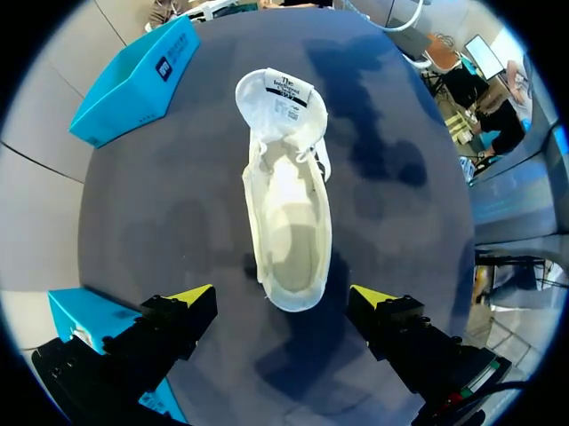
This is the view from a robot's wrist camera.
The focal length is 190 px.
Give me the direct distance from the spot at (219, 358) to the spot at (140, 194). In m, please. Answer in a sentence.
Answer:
The segment joining the spot at (219, 358) and the spot at (140, 194) has a length of 0.324 meters.
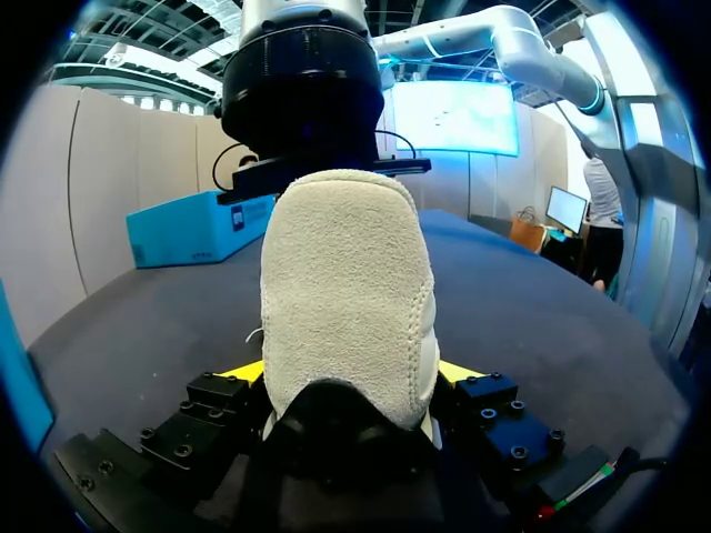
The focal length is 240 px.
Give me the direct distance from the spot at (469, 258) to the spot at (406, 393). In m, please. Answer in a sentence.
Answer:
The segment joining the spot at (469, 258) and the spot at (406, 393) has a length of 0.366 meters.
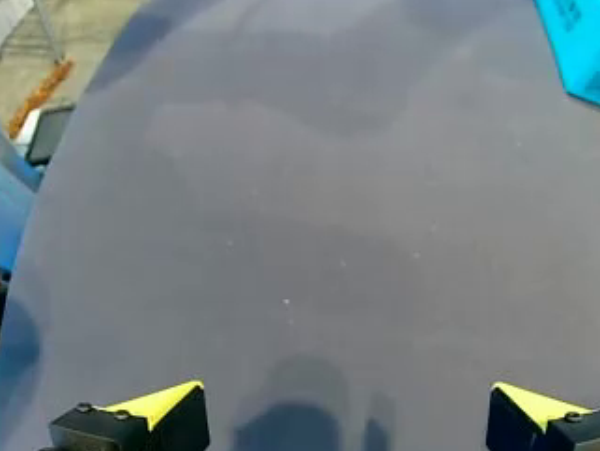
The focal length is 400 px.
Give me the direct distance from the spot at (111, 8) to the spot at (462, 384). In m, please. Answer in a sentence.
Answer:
The segment joining the spot at (111, 8) and the spot at (462, 384) has a length of 2.268 meters.
